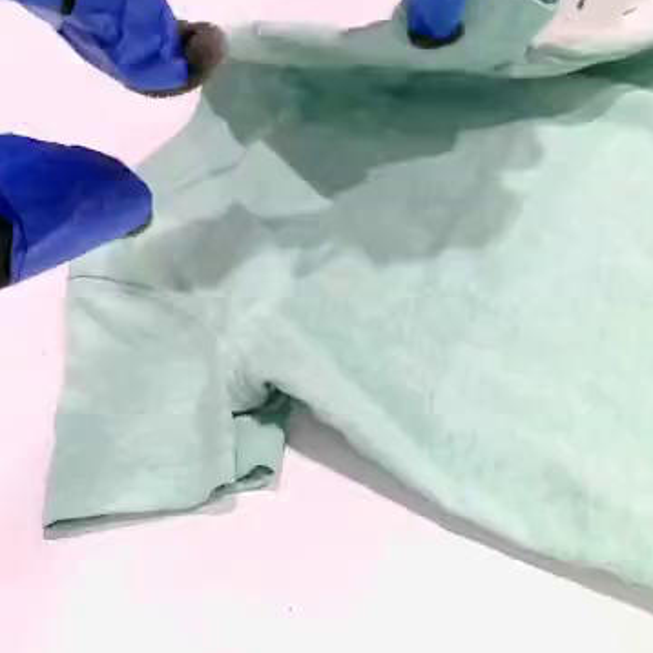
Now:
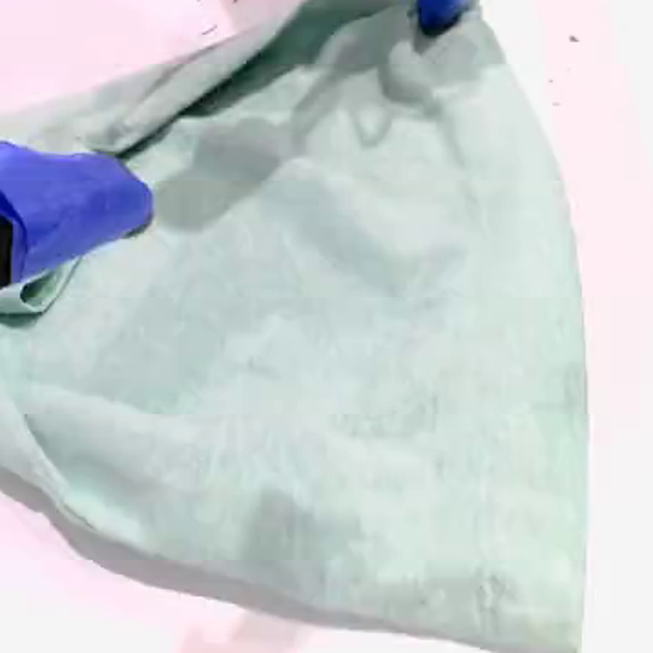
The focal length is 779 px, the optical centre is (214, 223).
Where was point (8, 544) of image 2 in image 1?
[387, 528]
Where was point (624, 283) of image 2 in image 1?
out of view
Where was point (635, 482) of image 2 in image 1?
out of view
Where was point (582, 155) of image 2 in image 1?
out of view
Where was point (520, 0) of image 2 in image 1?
out of view
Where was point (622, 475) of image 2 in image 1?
out of view
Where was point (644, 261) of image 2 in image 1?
out of view
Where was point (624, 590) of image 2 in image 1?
out of view
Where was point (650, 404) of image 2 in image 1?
out of view
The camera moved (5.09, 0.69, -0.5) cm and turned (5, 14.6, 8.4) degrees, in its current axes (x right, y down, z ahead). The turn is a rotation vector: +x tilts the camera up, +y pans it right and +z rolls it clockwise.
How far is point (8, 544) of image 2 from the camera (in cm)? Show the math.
Same point in image 1: (387, 528)
Lens distortion: too large to triangulate
Depth ≈ 17.7 cm
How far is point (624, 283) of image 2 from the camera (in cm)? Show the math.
Same point in image 1: out of view, so can't triangulate
Depth ≈ 18.6 cm
